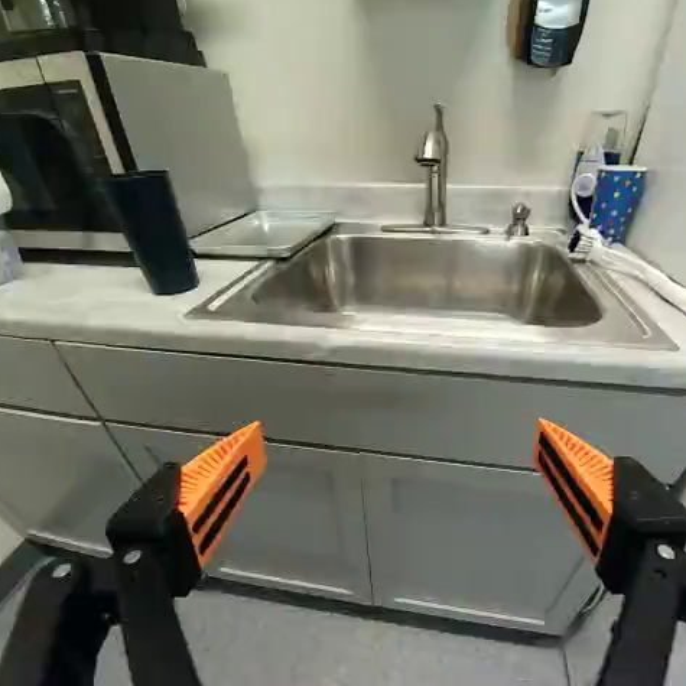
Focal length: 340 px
length the dark cup located at 155,236 please
Report lengths in centimeters. Roughly is fine. Number only. 17
Pick the farther one: the sink located at 419,289 or the dark cup located at 155,236. sink
The microwave located at 174,130 and the counter located at 81,315: which of them is farther from the lens? microwave
